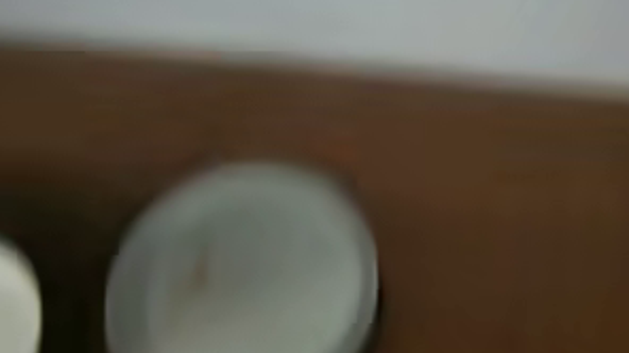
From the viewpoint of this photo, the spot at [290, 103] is 0.63 meters away.
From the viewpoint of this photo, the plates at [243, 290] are 0.50 meters away.
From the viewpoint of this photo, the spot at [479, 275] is 0.49 meters away.
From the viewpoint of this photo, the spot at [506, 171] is 0.56 meters away.
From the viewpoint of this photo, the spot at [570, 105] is 0.59 meters away.
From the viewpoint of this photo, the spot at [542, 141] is 0.57 meters away.
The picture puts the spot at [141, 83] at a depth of 0.67 meters.
